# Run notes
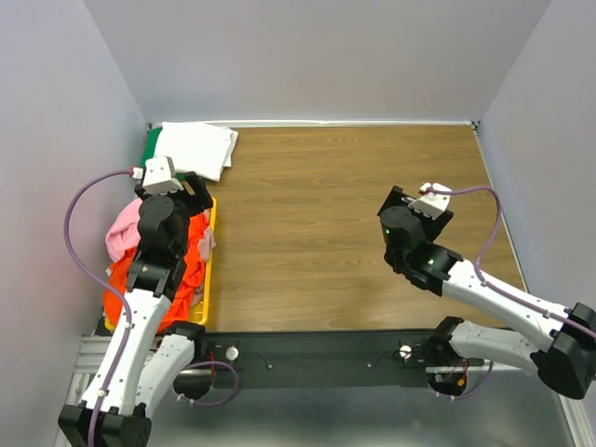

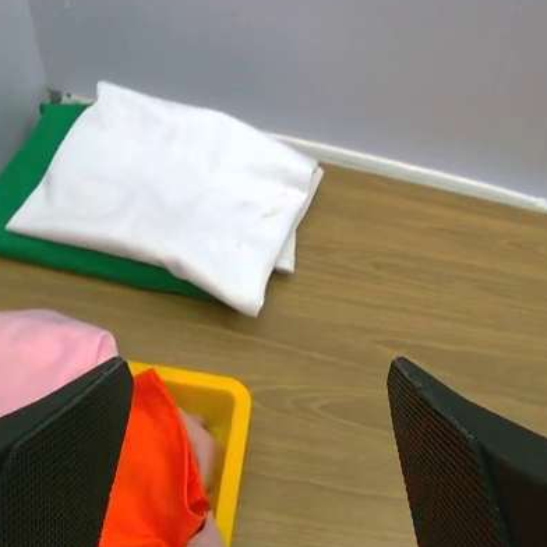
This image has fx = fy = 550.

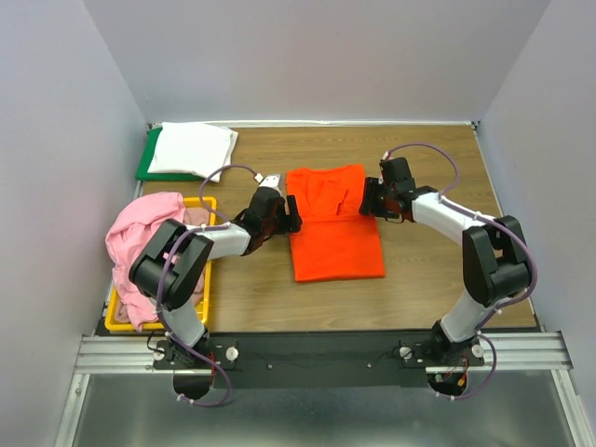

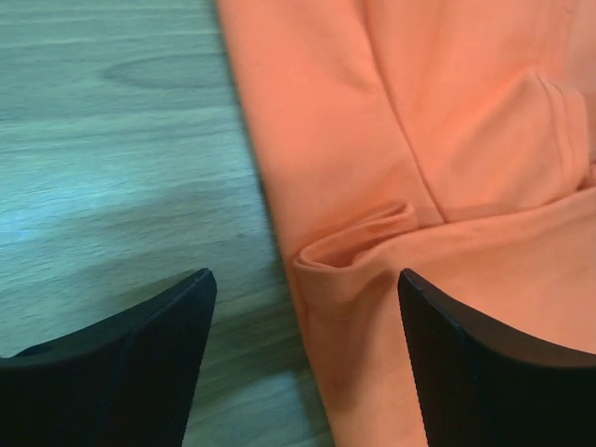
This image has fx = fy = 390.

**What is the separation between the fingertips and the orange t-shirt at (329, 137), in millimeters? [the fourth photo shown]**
61

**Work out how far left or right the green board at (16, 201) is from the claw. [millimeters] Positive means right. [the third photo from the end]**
-235

